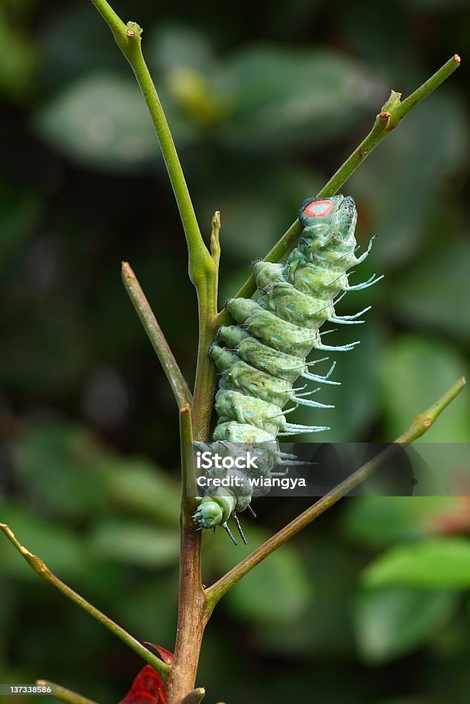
Query: For this image, determine the depth of the brown branch near (156, 336). Measure in inches. Round it. Format: JSON
Result: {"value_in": 14}
Query: What depth would a depth sensor at the camera report for pixel (235, 344)? Measure in inches. Round it. Format: JSON
Result: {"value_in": 15}
Query: Can you tell how far the thin twig near (355, 159) is from the camera? Measure in inches. Round it. Format: JSON
Result: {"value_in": 13}
Query: Work out how far pixel (325, 273) is from the camera's viewpoint. Measure in inches. Round it. Format: JSON
Result: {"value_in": 15}
Query: How far do you reckon the brown branch near (156, 336) is from the thin twig near (355, 159)? Measure in inches. Round it. Format: JSON
Result: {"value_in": 3}
